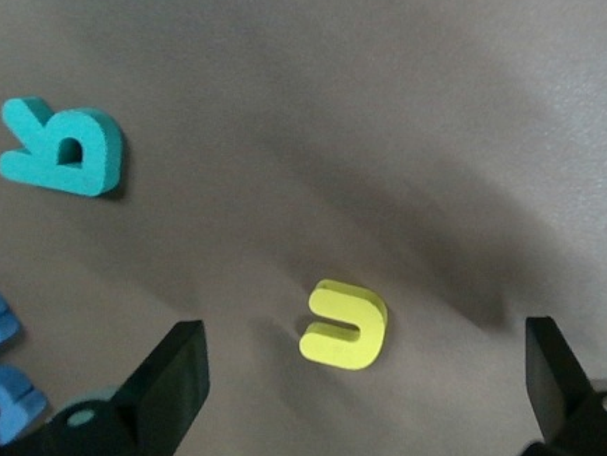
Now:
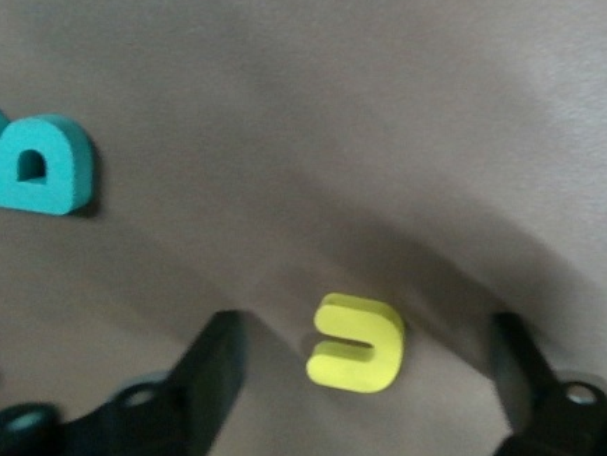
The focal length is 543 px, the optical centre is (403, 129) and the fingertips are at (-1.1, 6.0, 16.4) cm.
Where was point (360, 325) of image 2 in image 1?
[348, 308]
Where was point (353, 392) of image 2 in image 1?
[339, 368]
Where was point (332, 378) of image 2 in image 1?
[321, 355]
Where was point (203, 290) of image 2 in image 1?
[211, 270]
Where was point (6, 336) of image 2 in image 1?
[35, 301]
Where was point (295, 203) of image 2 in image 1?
[298, 197]
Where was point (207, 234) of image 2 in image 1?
[219, 220]
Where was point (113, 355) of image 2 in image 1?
[126, 326]
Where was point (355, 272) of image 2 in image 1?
[349, 259]
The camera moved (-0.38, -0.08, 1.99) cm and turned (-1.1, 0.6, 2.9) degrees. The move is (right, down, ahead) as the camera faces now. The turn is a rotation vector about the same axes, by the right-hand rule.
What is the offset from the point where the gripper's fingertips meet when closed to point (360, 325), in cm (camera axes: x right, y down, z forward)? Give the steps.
In image 1: (348, 308)
Lens distortion: small
Corrected for the turn = (348, 308) rotated by (1.1, -0.6, -2.9) degrees = (351, 299)
Shift in y = 299 - 325 = -26 px
Pixels from centre = 299 - 129 = 170 px
Depth = (focal length * move down - pixels from centre * move ahead) / shift = (543 * (-0.08) - 170 * 1.99) / (-26) = (-43.44 - 338.3) / (-26) = -381.74 / (-26) = 14.7 cm
Right of the camera = (x - centre x) * depth / focal length = (360 - 403) * 14.7 / 543 = -1.2 cm
Down from the camera = (y - centre y) * depth / focal length = (325 - 129) * 14.7 / 543 = 5.3 cm
Offset = (right, down, depth) - fingertips = (-1.2, 5.3, 14.7) - (-1.1, 6.0, 16.4) = (-0.1, -0.7, -1.7) cm
Between the fingers? yes
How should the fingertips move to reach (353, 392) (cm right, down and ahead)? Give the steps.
In image 1: (339, 368)
Lens distortion: small
Corrected for the turn = (339, 368) rotated by (1.1, -0.6, -2.9) degrees = (346, 359)
Shift in y = 359 - 392 = -33 px
Pixels from centre = 359 - 129 = 230 px
Depth = (focal length * move down - pixels from centre * move ahead) / shift = (543 * (-0.08) - 230 * 1.99) / (-33) = (-43.44 - 457.7) / (-33) = -501.14 / (-33) = 15.2 cm
Right of the camera = (x - centre x) * depth / focal length = (353 - 403) * 15.2 / 543 = -1.4 cm
Down from the camera = (y - centre y) * depth / focal length = (392 - 129) * 15.2 / 543 = 7.4 cm
Offset = (right, down, depth) - fingertips = (-1.4, 7.4, 15.2) - (-1.1, 6.0, 16.4) = (-0.3, 1.4, -1.2) cm
Between the fingers? maybe
